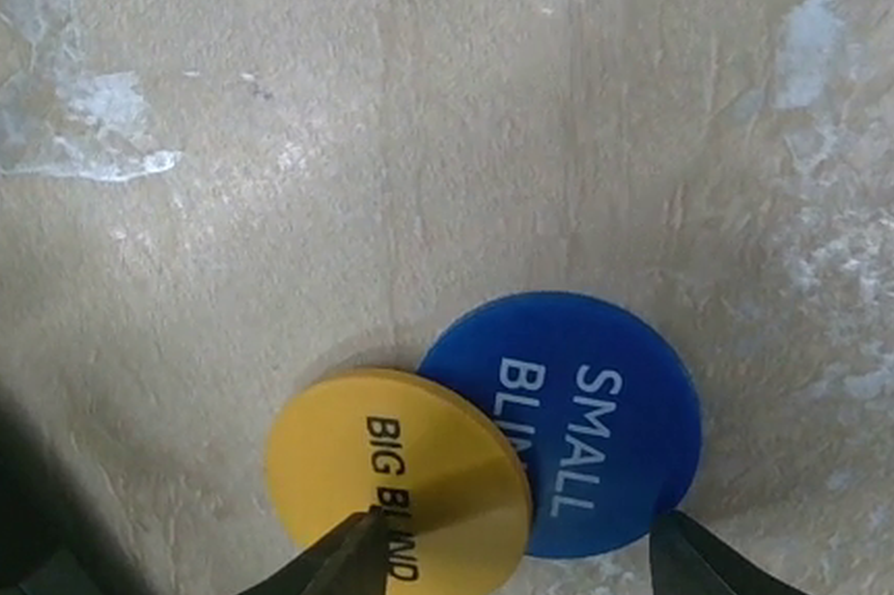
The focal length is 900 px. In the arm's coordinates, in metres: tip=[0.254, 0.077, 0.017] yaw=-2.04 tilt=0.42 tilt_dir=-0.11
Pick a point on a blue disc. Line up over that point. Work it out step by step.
Blue disc: at (579, 384)
Going straight down, the gripper lands at: (522, 509)
Gap right in the picture ≈ 0.009 m
Gap up in the picture ≈ 0.022 m
Picture right, in the arm's axes = (cos(yaw), sin(yaw)) = (cos(-2.04), sin(-2.04)) = (-0.452, -0.892)
Picture up, in the arm's axes = (-sin(yaw), cos(yaw)) = (0.892, -0.452)
Move = gap right × picture right + gap up × picture up = 0.009 × (-0.452, -0.892) + 0.022 × (0.892, -0.452) = (0.016, -0.018) m
Target = tip + move = (0.254, 0.077) + (0.016, -0.018) = (0.270, 0.059) m
Distance to move = √(0.016² + (-0.018)²) = 0.024 m
Lined up before the move (within 0.02 m)? 0.024 ≥ 0.02, so no
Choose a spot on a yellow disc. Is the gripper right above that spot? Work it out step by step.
Yellow disc: at (378, 444)
Going straight down, the gripper lands at: (522, 509)
Gap right in the picture ≈ -0.024 m
Gap up in the picture ≈ 0.010 m
Picture right, in the arm's axes = (cos(yaw), sin(yaw)) = (cos(-2.04), sin(-2.04)) = (-0.452, -0.892)
Picture up, in the arm's axes = (-sin(yaw), cos(yaw)) = (0.892, -0.452)
Move = gap right × picture right + gap up × picture up = -0.024 × (-0.452, -0.892) + 0.010 × (0.892, -0.452) = (0.020, 0.017) m
Target = tip + move = (0.254, 0.077) + (0.020, 0.017) = (0.274, 0.094) m
Distance to move = √(0.020² + 0.017²) = 0.026 m
Lined up (within 0.02 m)? 0.026 ≥ 0.02, so no
